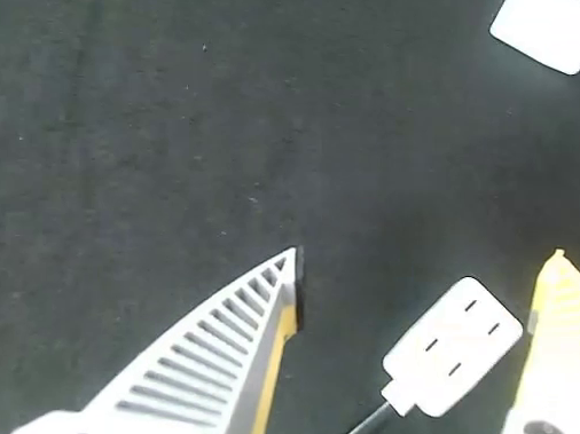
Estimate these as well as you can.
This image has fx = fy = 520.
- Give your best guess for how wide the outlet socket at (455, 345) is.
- Approximately 1.4 in.
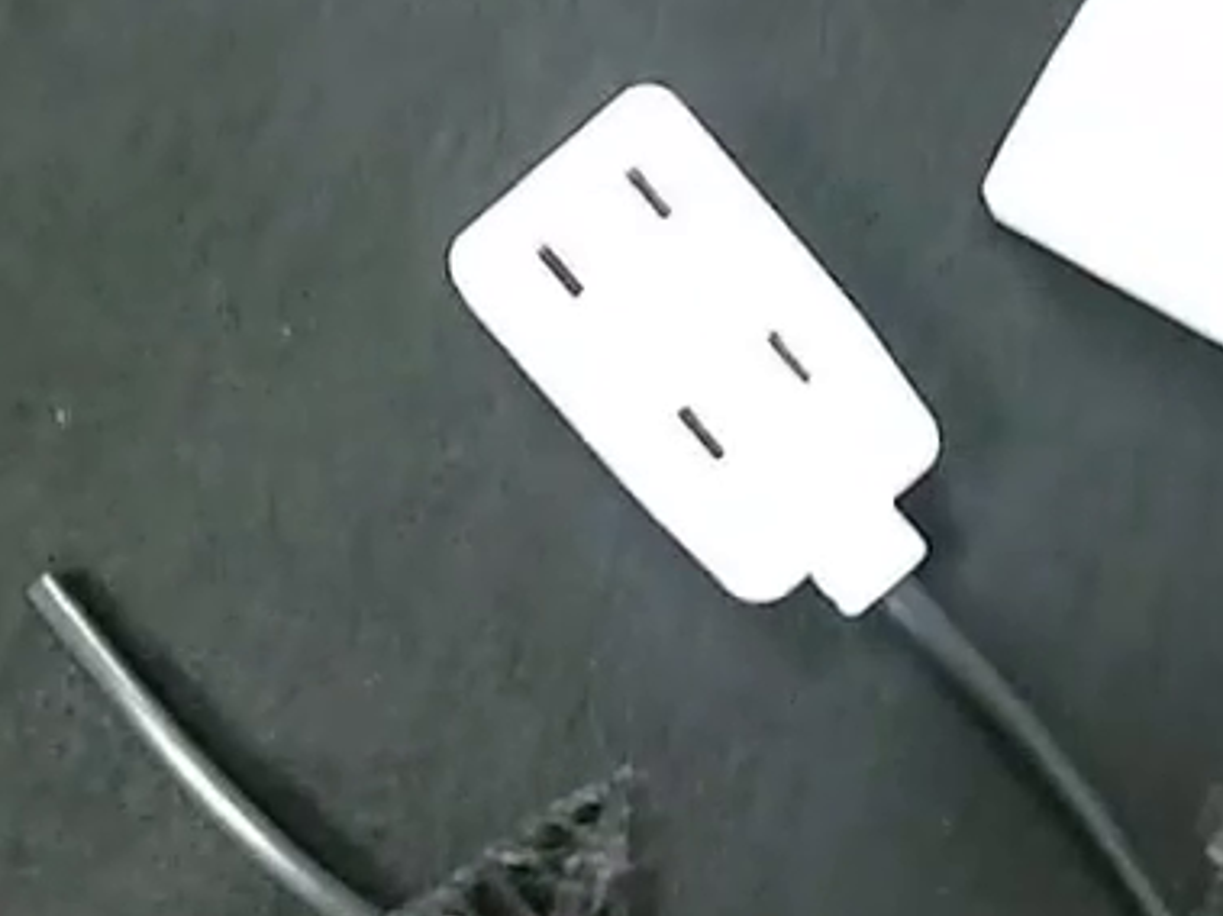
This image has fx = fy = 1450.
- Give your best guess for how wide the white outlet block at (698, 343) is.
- Approximately 1.2 in.
